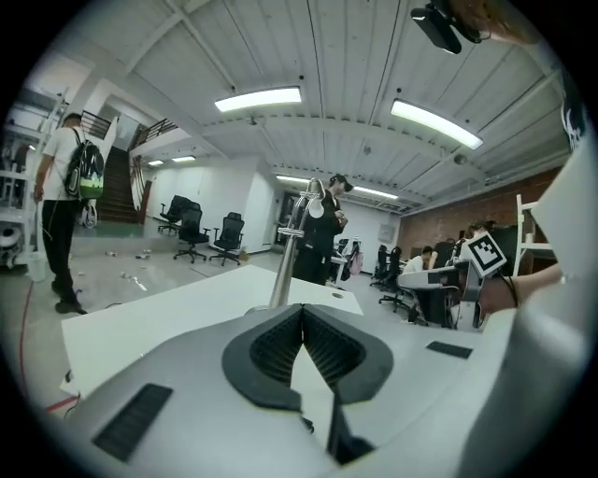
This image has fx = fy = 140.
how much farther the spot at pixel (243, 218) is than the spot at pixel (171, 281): 6 feet
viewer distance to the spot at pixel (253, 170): 11 feet
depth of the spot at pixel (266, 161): 12 feet
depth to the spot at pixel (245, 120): 7 feet
